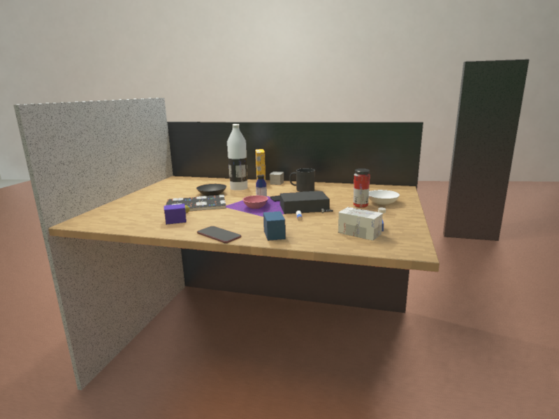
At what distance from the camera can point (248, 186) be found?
75.08 inches

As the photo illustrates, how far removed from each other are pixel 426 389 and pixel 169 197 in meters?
1.379

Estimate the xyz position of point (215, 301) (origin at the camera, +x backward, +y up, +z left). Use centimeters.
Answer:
(-223.7, -54.5, 37.9)

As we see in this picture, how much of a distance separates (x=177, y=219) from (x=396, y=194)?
90.3cm

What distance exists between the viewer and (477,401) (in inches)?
58.58

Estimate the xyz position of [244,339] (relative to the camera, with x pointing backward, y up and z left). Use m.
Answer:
(-1.887, -0.652, 0.176)

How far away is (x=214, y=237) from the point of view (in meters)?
1.236

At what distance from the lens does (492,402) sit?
58.39 inches

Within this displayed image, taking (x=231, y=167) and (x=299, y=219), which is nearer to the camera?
(x=299, y=219)

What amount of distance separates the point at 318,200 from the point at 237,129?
0.581 metres

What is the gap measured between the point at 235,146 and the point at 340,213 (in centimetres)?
73.8

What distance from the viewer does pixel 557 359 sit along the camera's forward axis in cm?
170.9

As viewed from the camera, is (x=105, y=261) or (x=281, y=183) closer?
(x=105, y=261)

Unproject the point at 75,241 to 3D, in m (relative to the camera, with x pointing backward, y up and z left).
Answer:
(-1.504, -0.127, 0.815)

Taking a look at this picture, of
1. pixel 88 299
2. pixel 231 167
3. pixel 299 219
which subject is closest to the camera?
pixel 299 219

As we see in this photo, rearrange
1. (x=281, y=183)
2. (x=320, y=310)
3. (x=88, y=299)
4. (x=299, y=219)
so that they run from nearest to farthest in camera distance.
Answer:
(x=299, y=219) → (x=88, y=299) → (x=281, y=183) → (x=320, y=310)

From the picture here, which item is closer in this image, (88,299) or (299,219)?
(299,219)

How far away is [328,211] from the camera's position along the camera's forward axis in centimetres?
147.8

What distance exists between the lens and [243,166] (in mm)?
1820

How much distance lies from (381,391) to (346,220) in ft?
2.624

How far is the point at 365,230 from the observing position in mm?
1210

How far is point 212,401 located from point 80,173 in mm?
1057

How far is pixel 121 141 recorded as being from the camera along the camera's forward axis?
1736 millimetres
